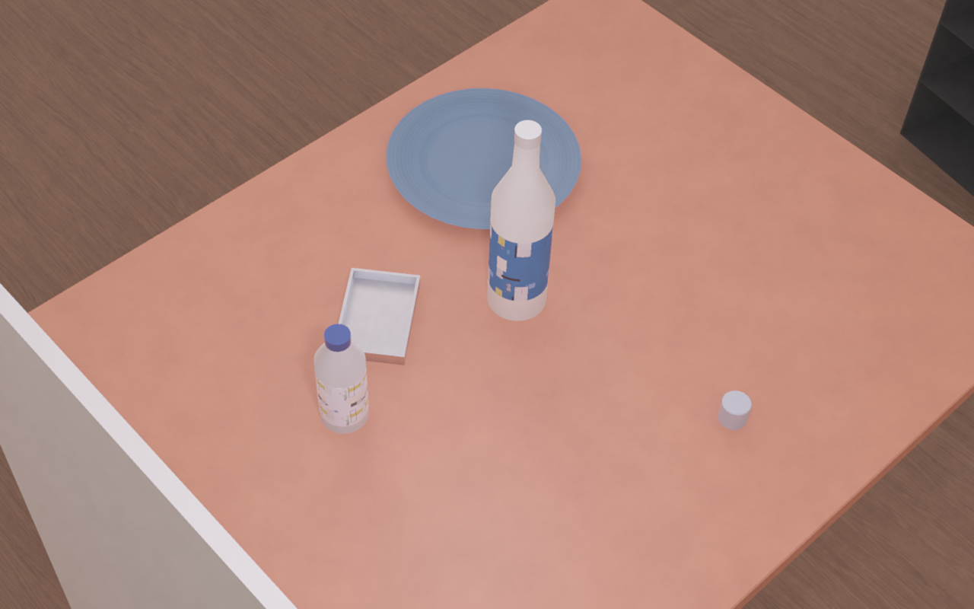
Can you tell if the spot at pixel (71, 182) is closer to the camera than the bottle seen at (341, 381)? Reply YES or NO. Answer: NO
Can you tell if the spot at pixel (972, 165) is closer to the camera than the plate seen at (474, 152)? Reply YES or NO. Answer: NO
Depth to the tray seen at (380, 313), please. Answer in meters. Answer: 1.8
